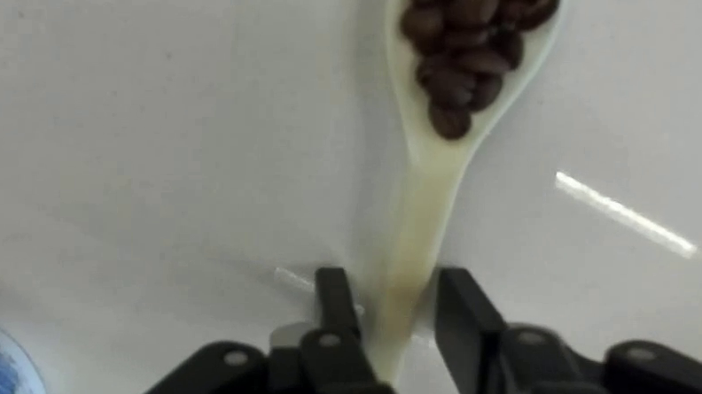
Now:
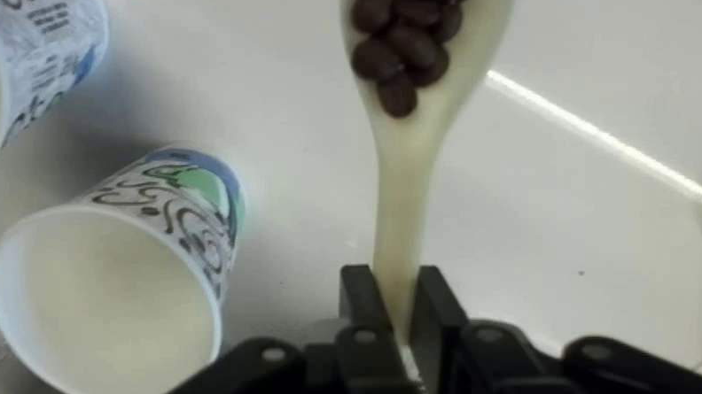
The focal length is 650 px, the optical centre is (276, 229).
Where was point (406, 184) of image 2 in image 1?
moved
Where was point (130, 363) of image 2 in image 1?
out of view
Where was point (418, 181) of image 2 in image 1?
moved
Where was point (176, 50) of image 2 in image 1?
out of view
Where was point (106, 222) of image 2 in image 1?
out of view
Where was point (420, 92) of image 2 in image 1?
moved
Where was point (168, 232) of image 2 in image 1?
out of view
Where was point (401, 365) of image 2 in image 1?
on the gripper
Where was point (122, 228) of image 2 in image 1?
out of view
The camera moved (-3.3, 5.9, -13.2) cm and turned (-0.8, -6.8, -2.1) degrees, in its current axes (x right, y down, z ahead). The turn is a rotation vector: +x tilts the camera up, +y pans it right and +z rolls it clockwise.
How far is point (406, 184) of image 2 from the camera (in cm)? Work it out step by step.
In image 1: it moved, so can't triangulate
Depth: about 15.7 cm
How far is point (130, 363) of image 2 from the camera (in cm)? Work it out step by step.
In image 1: out of view, so can't triangulate
Depth: about 26.8 cm
